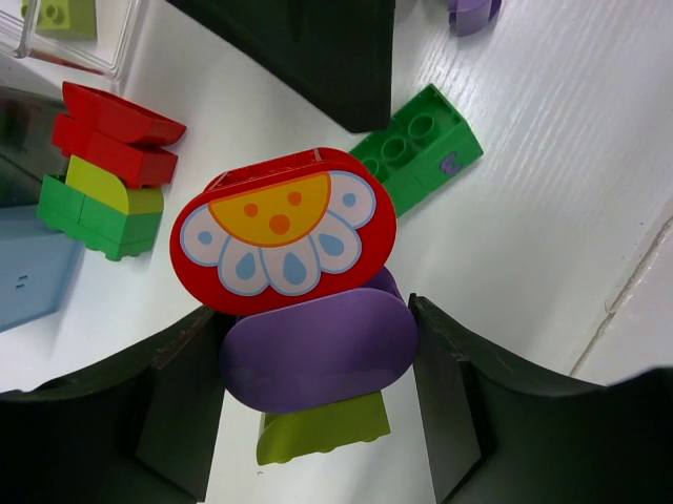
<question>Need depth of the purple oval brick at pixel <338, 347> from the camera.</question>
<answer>0.125m.</answer>
